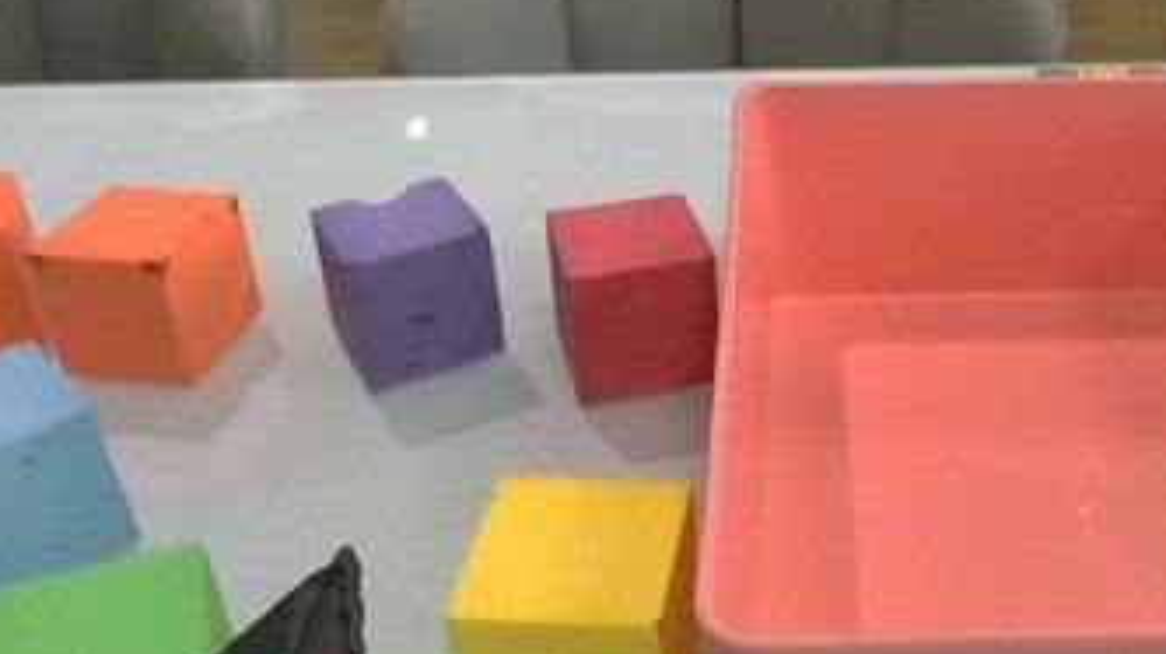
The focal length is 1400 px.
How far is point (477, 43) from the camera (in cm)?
94.8
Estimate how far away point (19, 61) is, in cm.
107.3
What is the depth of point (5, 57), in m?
1.071
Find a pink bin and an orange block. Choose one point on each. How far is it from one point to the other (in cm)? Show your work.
Pink bin: pixel (1139, 456), depth ≈ 53.3 cm
Orange block: pixel (145, 274), depth ≈ 55.6 cm
Difference across the image ≈ 39.7 cm
Depth difference = 55.6 − 53.3 = 2.3 cm
Total distance = √(difference across the image² + depth difference²) = √(39.7² + 2.3²) = 39.8 cm
